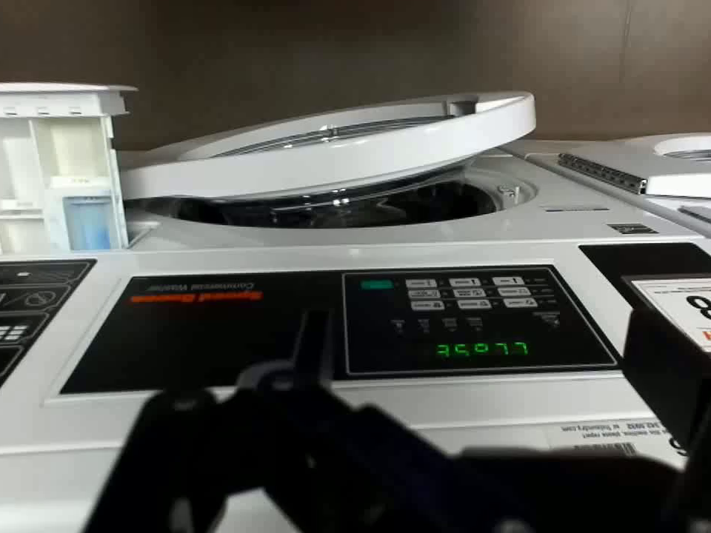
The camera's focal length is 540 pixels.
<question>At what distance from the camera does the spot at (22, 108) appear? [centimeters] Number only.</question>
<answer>45.1</answer>
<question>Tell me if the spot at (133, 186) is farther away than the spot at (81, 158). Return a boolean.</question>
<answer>true</answer>
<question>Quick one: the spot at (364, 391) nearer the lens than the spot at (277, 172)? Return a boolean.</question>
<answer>true</answer>
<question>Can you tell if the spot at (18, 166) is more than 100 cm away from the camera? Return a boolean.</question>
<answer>false</answer>
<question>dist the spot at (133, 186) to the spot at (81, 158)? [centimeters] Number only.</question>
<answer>8.2</answer>
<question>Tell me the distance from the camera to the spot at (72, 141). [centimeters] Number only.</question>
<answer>47.9</answer>
